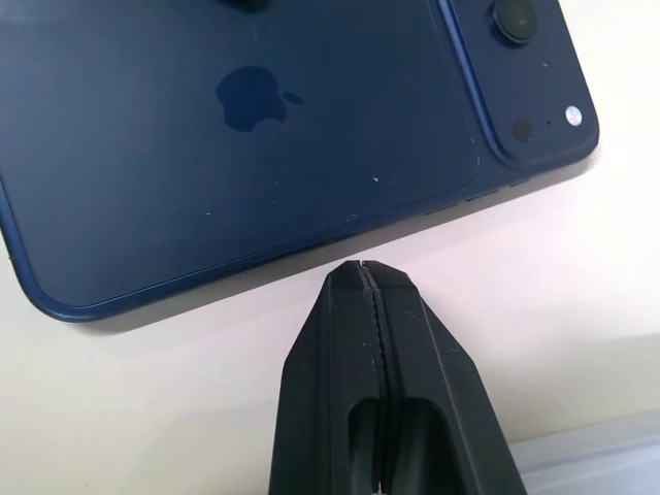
Give the depth of pixel 187,415 relative to the camera.
(A) 10.1 cm
(B) 17.2 cm
(A)

Distance from camera: which is greater, pixel 136,24 or pixel 394,372?
(A) pixel 394,372
(B) pixel 136,24
(B)

What's the spatial distance between pixel 217,146 and pixel 416,362?
(A) 3.8 cm
(B) 7.3 cm
(B)

I'd like the distance from the camera to pixel 222,128.
(A) 6.3 cm
(B) 2.3 cm
(C) 10.4 cm
(D) 3.9 cm
(C)

Depth reading at pixel 217,146?
(A) 5.2 cm
(B) 10.4 cm
(C) 7.4 cm
(D) 3.7 cm
(B)

